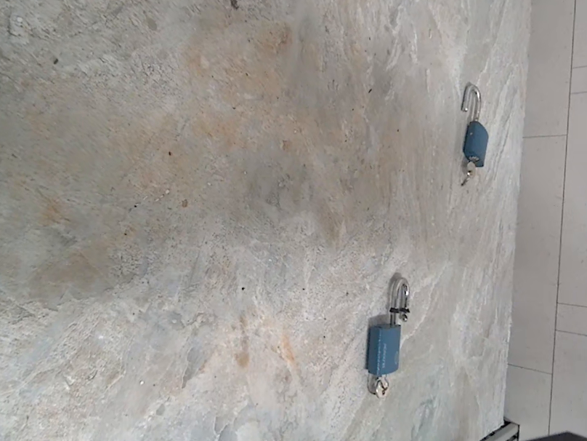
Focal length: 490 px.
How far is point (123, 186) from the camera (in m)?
0.222
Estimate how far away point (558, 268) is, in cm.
73.3
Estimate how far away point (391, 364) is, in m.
0.397
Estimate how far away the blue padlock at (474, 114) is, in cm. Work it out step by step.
Physical size ≈ 9.0 cm
Opposite edges: (474, 85), (474, 167)
Size in pixels = 167 - 85 = 82 px
Distance = focal length × physical size / size in pixels = 490 × 9.0 / 82 = 53.8 cm
